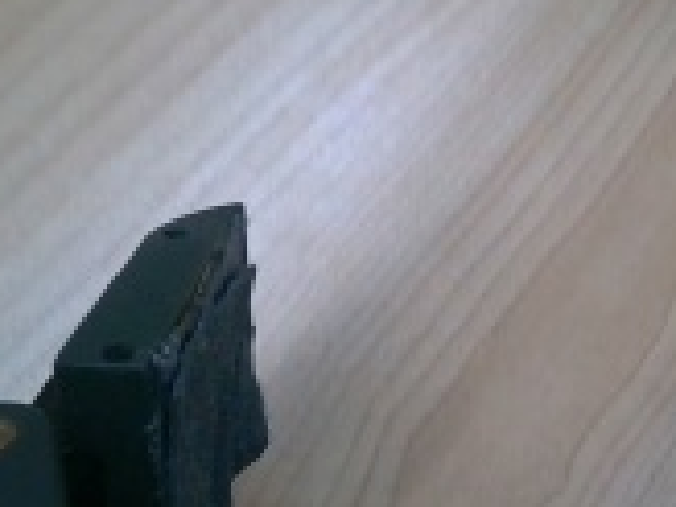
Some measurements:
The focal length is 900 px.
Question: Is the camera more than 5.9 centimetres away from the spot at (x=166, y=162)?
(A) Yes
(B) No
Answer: A

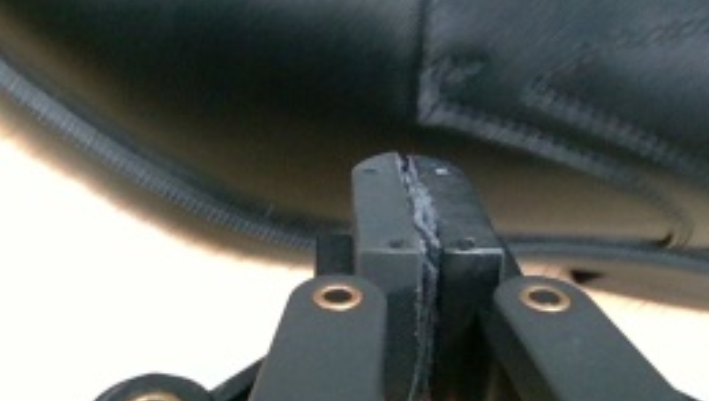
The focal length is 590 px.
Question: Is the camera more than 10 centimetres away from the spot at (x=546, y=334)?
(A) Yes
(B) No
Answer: B

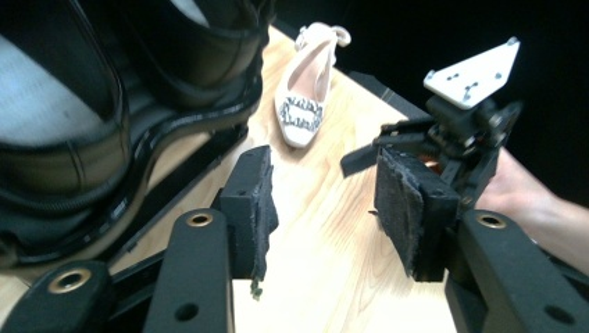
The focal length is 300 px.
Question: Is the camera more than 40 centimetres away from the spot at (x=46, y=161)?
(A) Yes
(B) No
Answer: B

